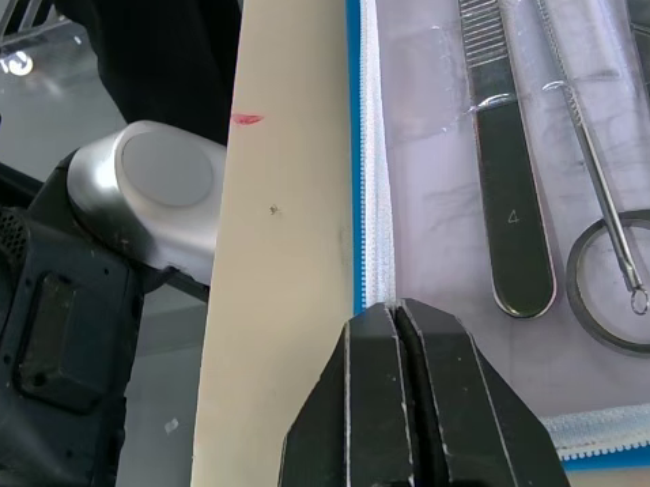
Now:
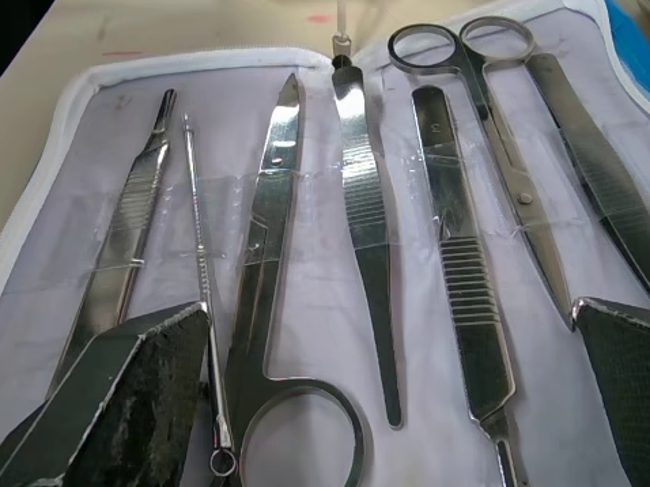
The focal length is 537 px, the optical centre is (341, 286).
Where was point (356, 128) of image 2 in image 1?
out of view
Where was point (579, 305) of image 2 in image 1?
out of view
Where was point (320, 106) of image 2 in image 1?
out of view
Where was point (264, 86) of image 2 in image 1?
out of view
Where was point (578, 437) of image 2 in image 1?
out of view
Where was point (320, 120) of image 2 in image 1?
out of view
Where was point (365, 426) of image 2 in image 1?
out of view
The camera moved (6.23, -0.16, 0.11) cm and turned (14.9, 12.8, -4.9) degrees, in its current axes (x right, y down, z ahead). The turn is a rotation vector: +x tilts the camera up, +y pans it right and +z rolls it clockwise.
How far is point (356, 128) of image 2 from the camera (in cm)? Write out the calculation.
Match in image 1: out of view, so can't triangulate
Depth ~ 15.5 cm
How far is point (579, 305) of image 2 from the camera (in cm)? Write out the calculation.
Match in image 1: out of view, so can't triangulate
Depth ~ 9.9 cm
